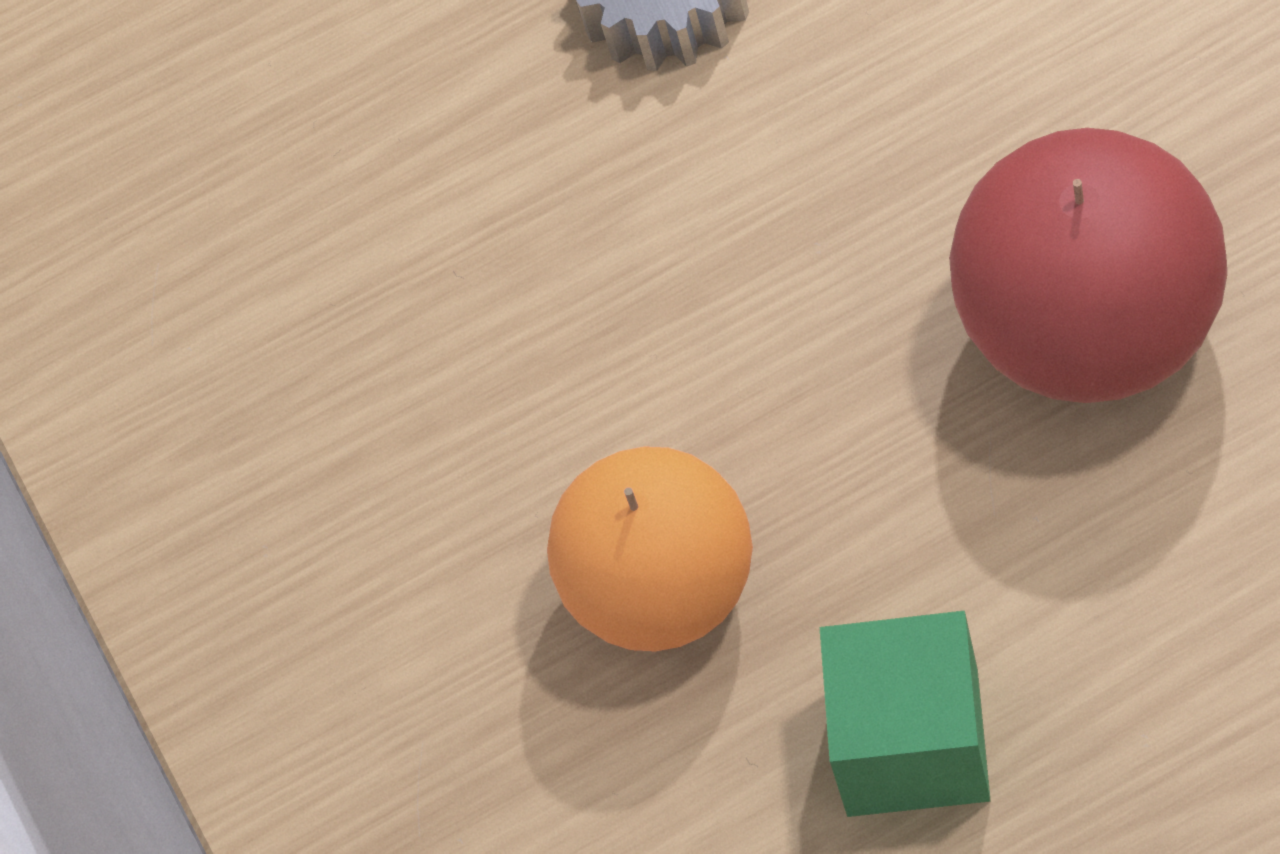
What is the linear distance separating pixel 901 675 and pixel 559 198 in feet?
0.732

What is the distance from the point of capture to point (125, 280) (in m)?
1.265

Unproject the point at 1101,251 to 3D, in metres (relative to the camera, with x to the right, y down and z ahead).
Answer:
(0.132, -0.050, 1.129)

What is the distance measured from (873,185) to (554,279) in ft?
0.341

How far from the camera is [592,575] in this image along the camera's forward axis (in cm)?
113.6

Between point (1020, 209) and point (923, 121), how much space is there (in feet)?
0.366

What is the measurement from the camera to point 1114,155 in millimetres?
1144

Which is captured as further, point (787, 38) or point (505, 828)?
point (787, 38)

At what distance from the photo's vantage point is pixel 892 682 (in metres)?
1.111

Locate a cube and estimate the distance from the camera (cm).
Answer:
[904, 714], 110.6 cm

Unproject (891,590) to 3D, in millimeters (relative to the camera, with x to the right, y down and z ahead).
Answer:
(74, 48, 1171)

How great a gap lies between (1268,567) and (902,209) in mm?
167

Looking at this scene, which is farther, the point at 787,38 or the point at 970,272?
the point at 787,38

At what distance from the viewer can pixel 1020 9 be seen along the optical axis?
4.125ft

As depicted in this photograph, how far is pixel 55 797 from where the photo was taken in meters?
1.398

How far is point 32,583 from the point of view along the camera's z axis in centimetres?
186.0

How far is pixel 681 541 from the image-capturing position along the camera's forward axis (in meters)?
1.132

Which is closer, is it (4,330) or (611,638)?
(611,638)
